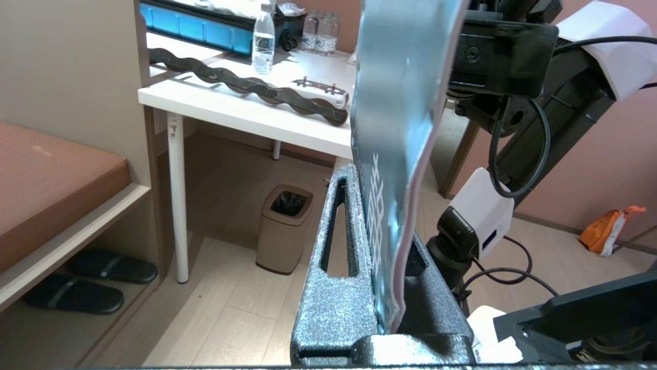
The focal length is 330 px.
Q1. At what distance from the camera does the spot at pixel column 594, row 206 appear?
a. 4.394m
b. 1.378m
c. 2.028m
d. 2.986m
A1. c. 2.028m

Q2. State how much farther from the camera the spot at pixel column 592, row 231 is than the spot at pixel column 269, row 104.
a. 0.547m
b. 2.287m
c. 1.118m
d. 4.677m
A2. c. 1.118m

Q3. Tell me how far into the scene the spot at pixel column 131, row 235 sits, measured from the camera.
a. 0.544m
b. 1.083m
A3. b. 1.083m

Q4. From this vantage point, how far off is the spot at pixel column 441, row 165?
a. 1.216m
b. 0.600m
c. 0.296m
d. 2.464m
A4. d. 2.464m

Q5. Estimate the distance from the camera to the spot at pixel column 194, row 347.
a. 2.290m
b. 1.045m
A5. b. 1.045m

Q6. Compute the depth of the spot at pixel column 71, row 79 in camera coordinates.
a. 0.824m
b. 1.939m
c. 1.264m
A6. a. 0.824m

